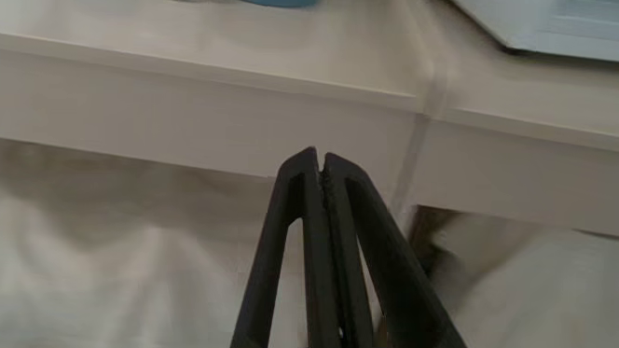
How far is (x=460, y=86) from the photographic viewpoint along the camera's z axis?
1.820 ft

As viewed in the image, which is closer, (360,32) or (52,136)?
(52,136)

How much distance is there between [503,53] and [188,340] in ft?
1.631

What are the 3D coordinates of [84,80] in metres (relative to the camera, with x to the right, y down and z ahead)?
(-0.190, -0.079, 0.507)

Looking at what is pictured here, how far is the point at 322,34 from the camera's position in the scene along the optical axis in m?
0.609

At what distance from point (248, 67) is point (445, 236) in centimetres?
41.4

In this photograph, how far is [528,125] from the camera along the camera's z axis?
0.523m

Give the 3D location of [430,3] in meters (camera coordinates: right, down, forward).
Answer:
(0.148, -0.211, 0.775)

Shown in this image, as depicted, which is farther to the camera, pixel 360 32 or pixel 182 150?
pixel 360 32

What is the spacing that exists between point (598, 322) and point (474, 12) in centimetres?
41.0

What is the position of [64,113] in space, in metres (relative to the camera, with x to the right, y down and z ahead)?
(-0.216, -0.054, 0.526)

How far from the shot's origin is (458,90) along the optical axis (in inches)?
21.46

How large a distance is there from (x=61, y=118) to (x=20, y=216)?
26.8cm

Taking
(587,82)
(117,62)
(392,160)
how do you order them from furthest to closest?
(587,82)
(392,160)
(117,62)

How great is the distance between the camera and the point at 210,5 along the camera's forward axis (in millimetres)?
634

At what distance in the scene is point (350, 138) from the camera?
1.770ft

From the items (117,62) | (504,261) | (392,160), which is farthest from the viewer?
(504,261)

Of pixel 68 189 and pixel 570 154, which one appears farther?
pixel 68 189

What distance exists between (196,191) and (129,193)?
0.088 m

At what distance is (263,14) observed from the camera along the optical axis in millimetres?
632

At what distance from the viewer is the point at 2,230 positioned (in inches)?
28.94

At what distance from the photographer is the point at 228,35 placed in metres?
0.566

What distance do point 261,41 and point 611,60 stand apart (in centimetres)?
36.8
